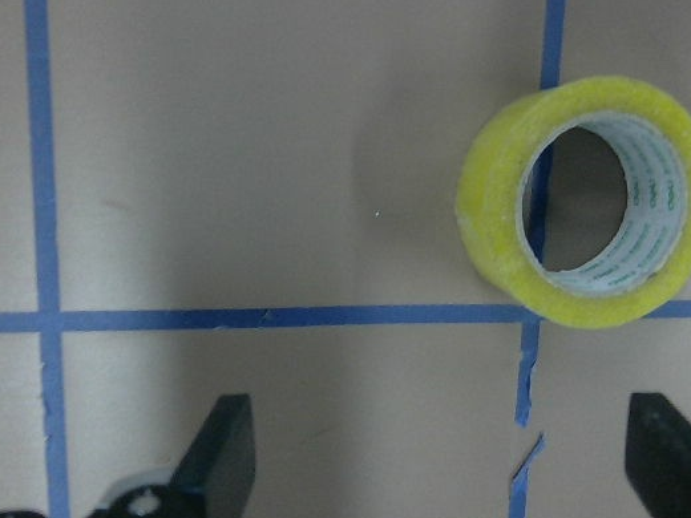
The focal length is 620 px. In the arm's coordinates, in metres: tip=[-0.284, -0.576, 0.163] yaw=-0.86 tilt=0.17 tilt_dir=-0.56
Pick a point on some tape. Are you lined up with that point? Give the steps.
Tape: at (653, 254)
Spot straight below the gripper: (371, 288)
Error right in the picture ≈ 0.129 m
Error up in the picture ≈ 0.018 m
Picture right, in the arm's axes = (cos(yaw), sin(yaw)) = (cos(-0.86), sin(-0.86)) = (0.652, -0.758)
Picture up, in the arm's axes = (-sin(yaw), cos(yaw)) = (0.758, 0.652)
Move = error right × picture right + error up × picture up = 0.129 × (0.652, -0.758) + 0.018 × (0.758, 0.652) = (0.098, -0.086) m
Goal = tip + move = (-0.284, -0.576) + (0.098, -0.086) = (-0.186, -0.662) m
Length of the move = √(0.098² + (-0.086)²) = 0.130 m
Lined up (within 0.02 m)? 0.130 ≥ 0.02, so no
